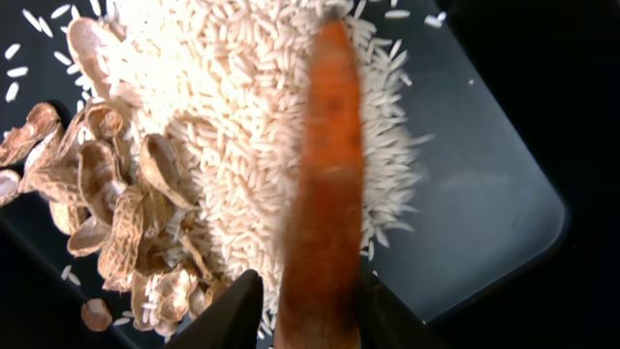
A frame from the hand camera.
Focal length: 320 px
Compute the lateral displacement of the carrot from the center of the fingertips. -> right by 0.3 cm
